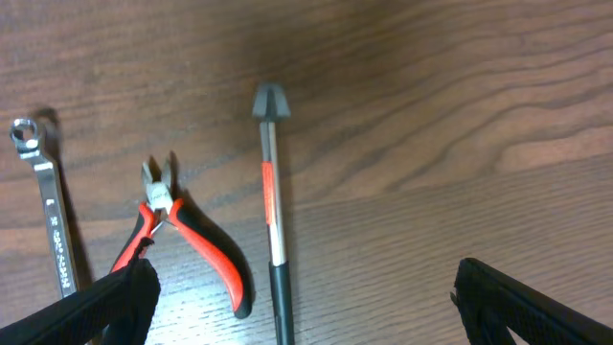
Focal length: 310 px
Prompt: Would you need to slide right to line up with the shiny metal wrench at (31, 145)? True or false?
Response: False.

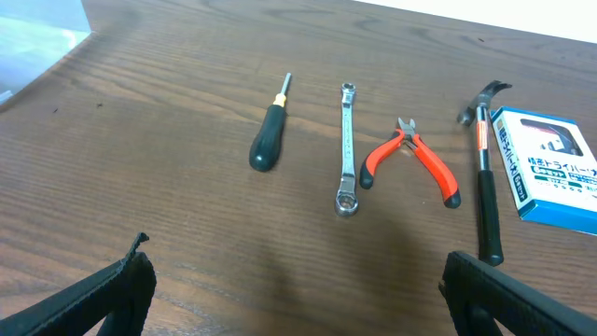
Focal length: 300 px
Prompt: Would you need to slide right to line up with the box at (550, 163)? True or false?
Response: True.

